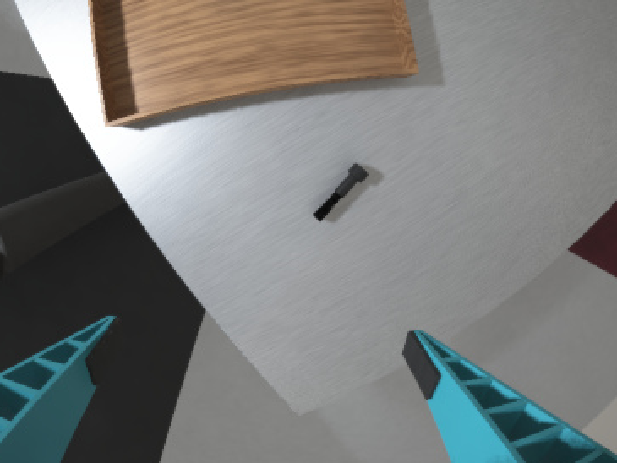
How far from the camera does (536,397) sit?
191.2 centimetres

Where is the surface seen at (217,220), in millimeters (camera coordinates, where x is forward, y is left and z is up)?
(320, 92, 11)

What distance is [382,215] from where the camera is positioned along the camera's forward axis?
340mm

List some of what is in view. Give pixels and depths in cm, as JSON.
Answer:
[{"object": "tray", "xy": [261, 36], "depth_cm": 26.7}, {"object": "bolt", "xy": [342, 190], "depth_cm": 31.1}]

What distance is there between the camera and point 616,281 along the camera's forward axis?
1.678 meters

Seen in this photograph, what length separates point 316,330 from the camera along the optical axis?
37.5 centimetres

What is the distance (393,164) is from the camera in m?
0.324

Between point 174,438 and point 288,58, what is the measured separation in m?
2.082

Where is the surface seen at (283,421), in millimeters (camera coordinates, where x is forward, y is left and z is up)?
(1593, 117, -1055)

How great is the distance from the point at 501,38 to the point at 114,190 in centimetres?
73.5

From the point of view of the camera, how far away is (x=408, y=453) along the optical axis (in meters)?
1.860

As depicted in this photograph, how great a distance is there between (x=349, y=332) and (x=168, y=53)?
0.367m

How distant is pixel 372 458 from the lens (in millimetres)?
1823

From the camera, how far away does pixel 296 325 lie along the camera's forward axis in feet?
1.211

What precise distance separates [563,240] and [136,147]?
57.6cm
